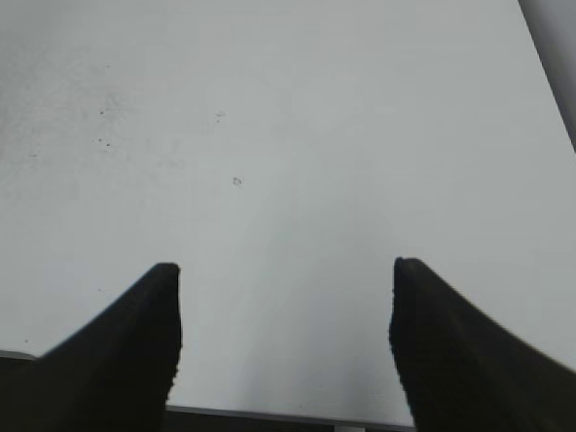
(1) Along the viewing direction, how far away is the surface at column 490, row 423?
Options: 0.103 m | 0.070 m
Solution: 0.070 m
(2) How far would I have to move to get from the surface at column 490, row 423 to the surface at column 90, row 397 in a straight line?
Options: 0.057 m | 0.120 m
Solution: 0.057 m
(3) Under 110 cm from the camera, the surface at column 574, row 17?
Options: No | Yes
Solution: Yes
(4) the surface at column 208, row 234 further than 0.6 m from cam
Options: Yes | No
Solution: No
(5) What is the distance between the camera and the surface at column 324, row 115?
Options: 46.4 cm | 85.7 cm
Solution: 46.4 cm
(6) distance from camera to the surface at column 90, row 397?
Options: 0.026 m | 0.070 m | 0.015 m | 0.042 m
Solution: 0.070 m
